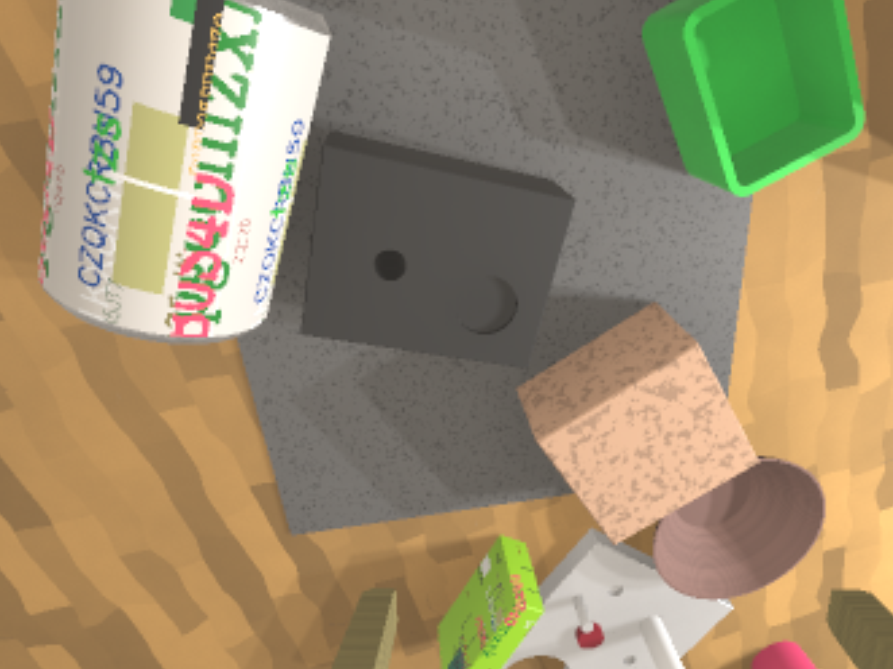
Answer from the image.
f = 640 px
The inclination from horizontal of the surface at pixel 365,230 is 0°.
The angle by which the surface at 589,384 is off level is 90°.
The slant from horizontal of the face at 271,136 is 51°.
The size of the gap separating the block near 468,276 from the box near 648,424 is 27 mm.
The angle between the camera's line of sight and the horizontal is 66°.
